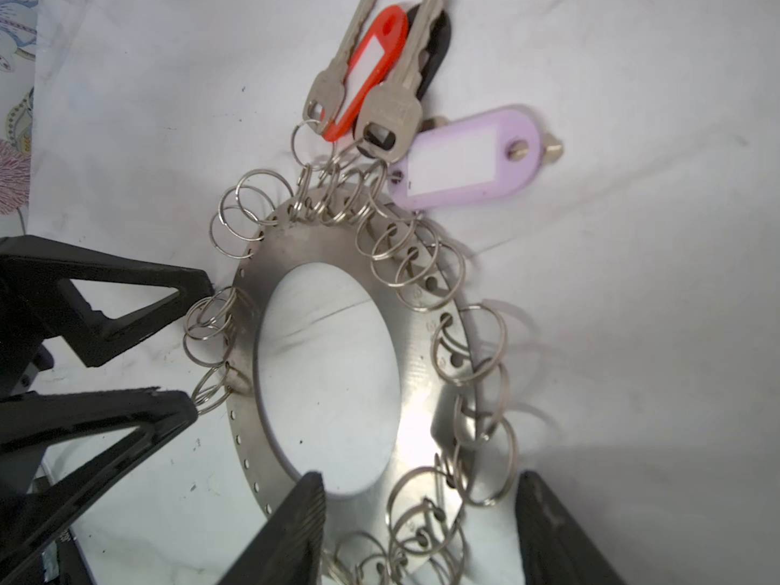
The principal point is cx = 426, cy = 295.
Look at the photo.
Position of the small silver key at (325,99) w.r.t. the fingertips, camera axes x right, y up, z backward, in inches. (-1.4, 4.7, -1.9)
If the gripper's fingertips are the origin and the axes are the camera's (x right, y up, z backward), what are the orange fob's coordinates in inches? (-0.5, 4.9, -1.3)
